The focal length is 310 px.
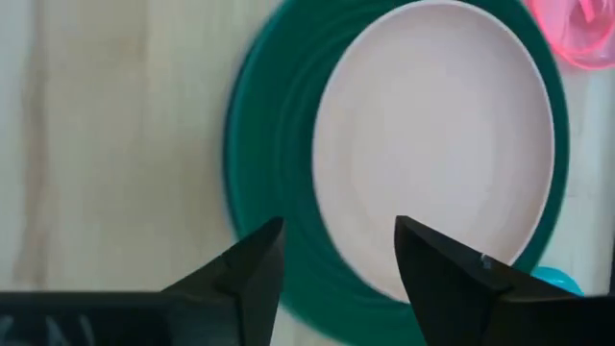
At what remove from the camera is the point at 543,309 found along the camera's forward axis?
0.154 feet

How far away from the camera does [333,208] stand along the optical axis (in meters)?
0.203

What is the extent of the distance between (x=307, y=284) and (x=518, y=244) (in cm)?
17.9

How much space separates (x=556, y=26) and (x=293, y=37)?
0.242 m

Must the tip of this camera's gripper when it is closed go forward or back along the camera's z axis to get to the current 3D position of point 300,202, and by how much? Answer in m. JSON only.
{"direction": "forward", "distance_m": 0.081}

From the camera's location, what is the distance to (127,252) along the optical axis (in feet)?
0.571

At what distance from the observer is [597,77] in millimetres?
287

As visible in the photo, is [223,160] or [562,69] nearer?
[223,160]

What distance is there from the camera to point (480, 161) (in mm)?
240

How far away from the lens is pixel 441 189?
9.06 inches

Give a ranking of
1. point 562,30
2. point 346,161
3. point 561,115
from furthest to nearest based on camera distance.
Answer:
point 562,30
point 561,115
point 346,161

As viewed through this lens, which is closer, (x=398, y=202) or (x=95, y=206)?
(x=95, y=206)

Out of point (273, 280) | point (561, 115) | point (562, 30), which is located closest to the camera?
point (273, 280)

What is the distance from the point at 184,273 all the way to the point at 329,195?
9.9 cm

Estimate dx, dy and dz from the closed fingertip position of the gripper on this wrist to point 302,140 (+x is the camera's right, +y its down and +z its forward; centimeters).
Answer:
(-1.5, -4.0, 7.8)

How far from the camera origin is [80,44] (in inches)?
6.32

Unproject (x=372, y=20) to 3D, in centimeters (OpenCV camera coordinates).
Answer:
(3.9, -9.7, 19.3)

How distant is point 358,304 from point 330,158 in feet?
0.322

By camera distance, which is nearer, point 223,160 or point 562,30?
point 223,160

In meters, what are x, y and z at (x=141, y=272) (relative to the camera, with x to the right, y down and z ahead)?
(-0.096, 0.055, 0.177)

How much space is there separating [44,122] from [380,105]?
188 mm

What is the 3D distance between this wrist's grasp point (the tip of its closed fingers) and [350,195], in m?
0.099

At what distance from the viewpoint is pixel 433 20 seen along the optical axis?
0.202 m

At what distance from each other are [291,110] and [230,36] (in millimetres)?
57

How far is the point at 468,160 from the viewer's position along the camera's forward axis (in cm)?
23.6

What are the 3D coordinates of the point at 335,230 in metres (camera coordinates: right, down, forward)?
(0.017, 0.035, 0.203)

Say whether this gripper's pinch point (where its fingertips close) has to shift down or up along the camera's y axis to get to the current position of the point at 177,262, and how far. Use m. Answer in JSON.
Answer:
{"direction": "down", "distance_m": 0.033}
